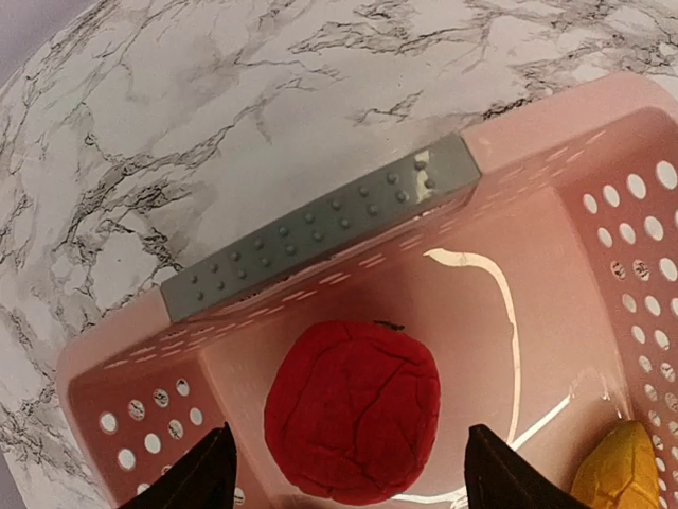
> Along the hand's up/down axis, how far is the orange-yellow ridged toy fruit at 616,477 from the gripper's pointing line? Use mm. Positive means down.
+41
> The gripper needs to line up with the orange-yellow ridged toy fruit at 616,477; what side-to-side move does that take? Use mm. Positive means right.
+116
